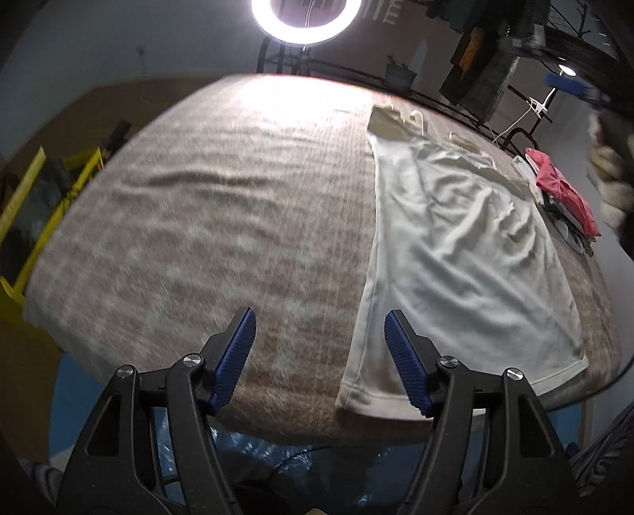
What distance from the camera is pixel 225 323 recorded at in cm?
14.7

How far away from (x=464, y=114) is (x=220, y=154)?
1.352 metres

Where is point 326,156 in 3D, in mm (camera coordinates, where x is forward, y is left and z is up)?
(273, -10, 111)

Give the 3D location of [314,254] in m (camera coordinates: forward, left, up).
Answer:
(0.190, 0.003, -0.003)

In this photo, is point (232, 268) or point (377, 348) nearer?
point (377, 348)

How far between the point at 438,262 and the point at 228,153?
0.817 feet

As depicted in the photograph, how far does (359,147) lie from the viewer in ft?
0.984

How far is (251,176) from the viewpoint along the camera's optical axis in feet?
0.763

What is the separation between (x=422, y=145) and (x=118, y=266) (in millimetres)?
411

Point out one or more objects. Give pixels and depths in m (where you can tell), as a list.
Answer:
- white garment (468, 253): 0.210 m
- ring light (305, 23)
- checked cloth (206, 221): 0.193 m

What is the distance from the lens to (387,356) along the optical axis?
0.147 meters

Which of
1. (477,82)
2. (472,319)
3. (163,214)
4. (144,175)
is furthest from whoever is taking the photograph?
(477,82)

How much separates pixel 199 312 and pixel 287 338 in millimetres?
63

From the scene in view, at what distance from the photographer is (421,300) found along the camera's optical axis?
0.559 ft

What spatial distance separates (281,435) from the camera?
112 millimetres

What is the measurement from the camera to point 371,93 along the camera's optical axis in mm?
478

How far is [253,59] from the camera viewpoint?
1.176 metres

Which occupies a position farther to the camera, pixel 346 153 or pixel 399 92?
pixel 399 92
